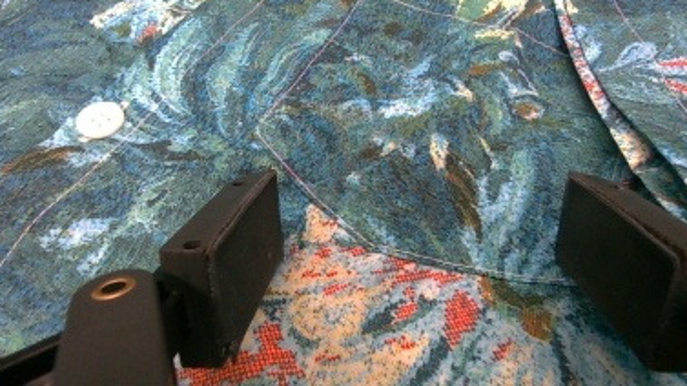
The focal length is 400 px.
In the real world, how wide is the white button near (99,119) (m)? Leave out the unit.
0.019
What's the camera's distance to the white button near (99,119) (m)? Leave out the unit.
0.149
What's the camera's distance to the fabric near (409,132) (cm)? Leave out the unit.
14.1
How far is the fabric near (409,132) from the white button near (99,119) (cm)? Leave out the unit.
11.7
